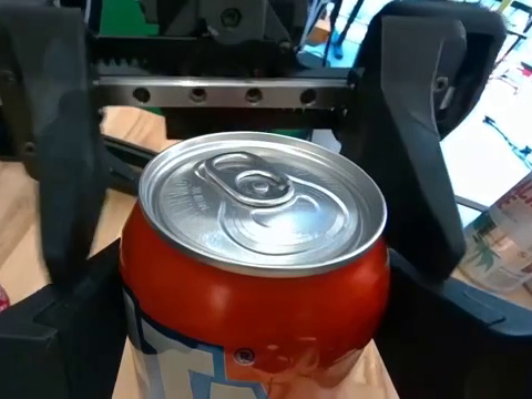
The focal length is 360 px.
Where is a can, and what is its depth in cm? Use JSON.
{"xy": [256, 272], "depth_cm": 6.2}
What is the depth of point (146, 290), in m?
0.07
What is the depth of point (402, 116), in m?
0.10
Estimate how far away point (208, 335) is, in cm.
6.6
